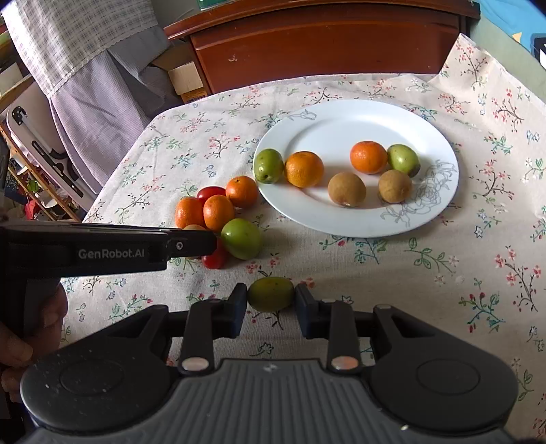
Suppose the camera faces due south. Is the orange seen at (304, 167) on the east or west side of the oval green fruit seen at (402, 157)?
east
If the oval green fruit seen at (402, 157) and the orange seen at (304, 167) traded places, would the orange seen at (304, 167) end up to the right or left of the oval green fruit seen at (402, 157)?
right
